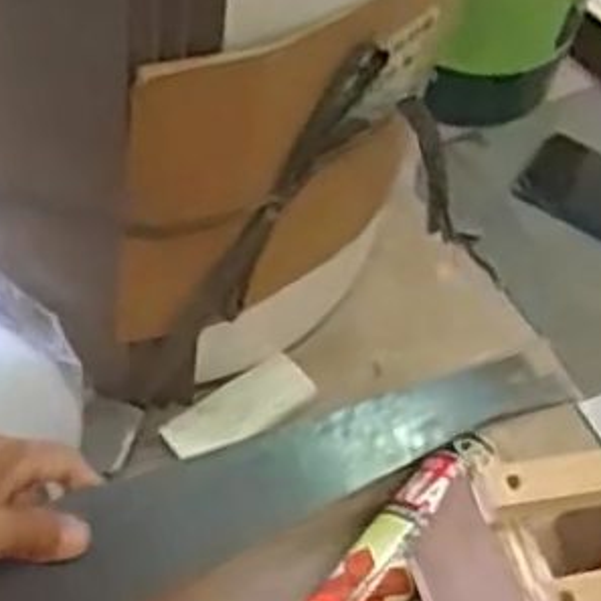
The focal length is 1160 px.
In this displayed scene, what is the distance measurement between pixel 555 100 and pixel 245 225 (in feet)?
1.342

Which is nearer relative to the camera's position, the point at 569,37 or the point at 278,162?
the point at 278,162

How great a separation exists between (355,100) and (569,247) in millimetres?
346

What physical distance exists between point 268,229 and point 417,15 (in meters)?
0.127

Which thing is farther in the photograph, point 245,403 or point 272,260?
point 245,403

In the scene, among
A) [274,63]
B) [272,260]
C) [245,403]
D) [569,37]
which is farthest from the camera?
[569,37]

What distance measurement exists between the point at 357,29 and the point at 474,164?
35.9 cm

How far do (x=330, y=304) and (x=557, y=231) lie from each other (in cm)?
19.8

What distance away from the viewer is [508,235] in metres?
0.875

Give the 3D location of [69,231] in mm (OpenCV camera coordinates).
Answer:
(-118, -35, 589)

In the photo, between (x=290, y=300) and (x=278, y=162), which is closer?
(x=278, y=162)

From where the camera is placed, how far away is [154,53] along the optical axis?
0.491 metres

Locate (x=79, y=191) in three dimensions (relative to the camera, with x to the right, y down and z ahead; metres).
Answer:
(-0.107, -0.053, 0.561)

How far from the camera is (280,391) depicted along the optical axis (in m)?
0.737

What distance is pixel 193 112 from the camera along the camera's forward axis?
1.727 feet

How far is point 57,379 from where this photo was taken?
0.645 metres

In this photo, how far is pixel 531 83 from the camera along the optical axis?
36.51 inches

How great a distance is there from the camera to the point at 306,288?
0.745m

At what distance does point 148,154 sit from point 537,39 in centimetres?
41.6

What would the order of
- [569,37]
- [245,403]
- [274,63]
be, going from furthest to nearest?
[569,37] > [245,403] > [274,63]

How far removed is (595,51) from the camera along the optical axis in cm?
94.5

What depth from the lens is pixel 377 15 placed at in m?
0.560

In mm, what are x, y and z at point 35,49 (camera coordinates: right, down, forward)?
(-114, -107, 500)
